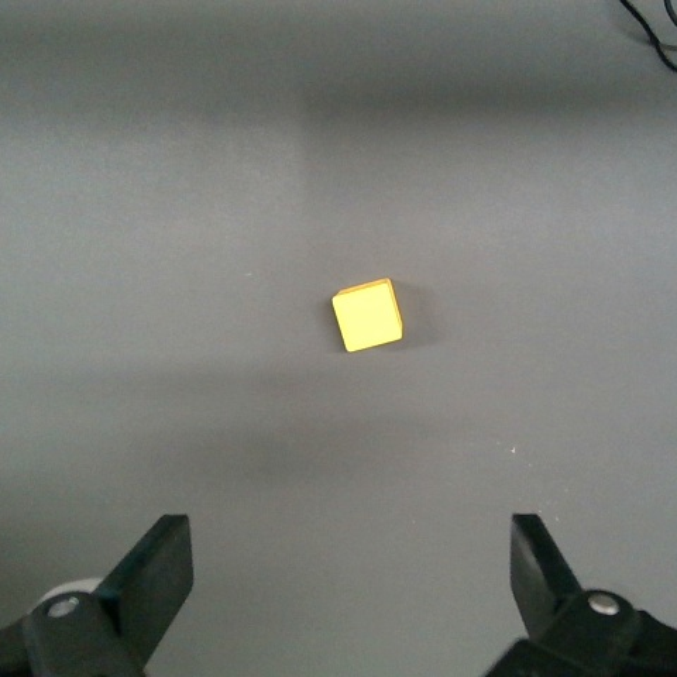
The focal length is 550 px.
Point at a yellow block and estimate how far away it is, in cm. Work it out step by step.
Position in the image: (367, 310)
Edges: (360, 285), (375, 344)
Apparent size = sqrt((375 - 360)^2 + (344 - 285)^2) = 61 px
Actual size ≈ 5.3 cm
Distance = focal length * actual size / apparent size = 550 * 5.3 / 61 = 47.8 cm
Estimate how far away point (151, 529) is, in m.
0.138
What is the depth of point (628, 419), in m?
0.529
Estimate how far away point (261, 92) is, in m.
0.489
